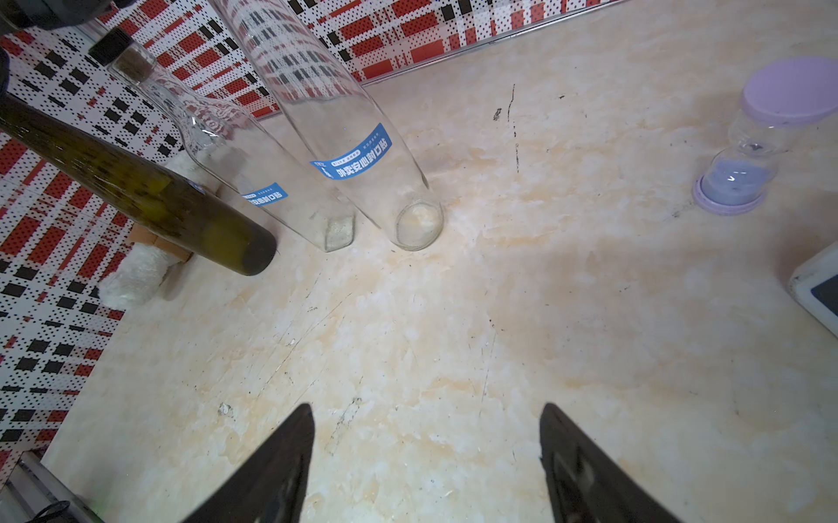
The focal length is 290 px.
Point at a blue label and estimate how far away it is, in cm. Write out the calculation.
Location: (345, 168)
Opposite edges: (324, 174), (389, 137)
Span in pixels = √((389 - 324)² + (174 - 137)²) = 75 px
Real span ≈ 6.2 cm
Depth = focal length × real span / span in pixels = 290 × 6.2 / 75 = 24.0 cm
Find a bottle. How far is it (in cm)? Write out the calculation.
Location: (228, 144)
Opposite edges: (204, 167), (246, 111)
Span in pixels = √((246 - 204)² + (167 - 111)²) = 70 px
Real span ≈ 6.5 cm
Depth = focal length × real span / span in pixels = 290 × 6.5 / 70 = 26.9 cm
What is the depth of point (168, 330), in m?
0.512
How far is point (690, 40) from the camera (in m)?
0.323
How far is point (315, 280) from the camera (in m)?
0.413
